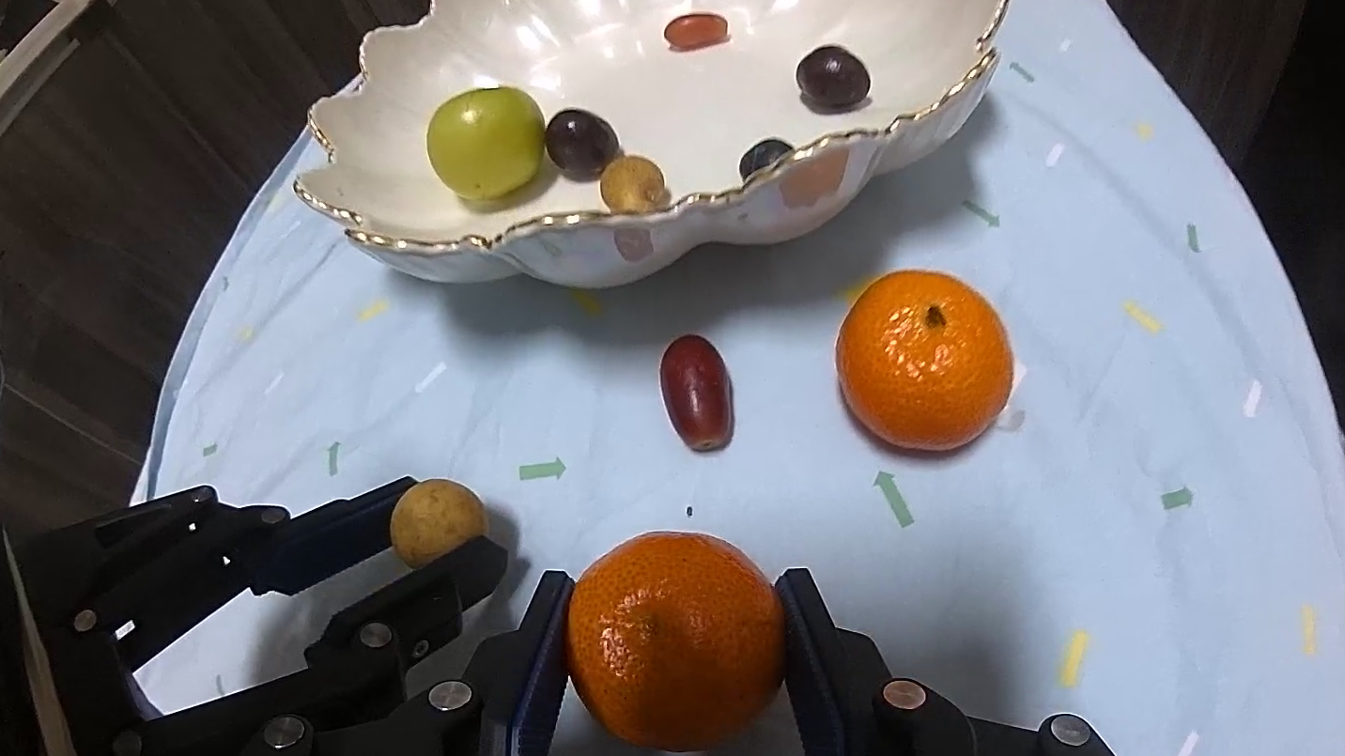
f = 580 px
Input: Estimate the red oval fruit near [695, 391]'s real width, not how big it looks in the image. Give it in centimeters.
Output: Maybe 2 cm.
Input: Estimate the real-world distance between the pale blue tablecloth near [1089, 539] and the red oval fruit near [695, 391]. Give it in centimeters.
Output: Close to 12 cm.
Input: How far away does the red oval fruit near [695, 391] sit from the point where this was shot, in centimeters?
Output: 16 cm.
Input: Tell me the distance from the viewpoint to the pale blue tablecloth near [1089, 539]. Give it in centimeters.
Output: Close to 12 cm.
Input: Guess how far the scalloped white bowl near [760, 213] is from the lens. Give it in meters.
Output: 0.13 m, roughly.
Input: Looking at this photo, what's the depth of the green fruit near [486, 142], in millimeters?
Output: Approximately 187 mm.
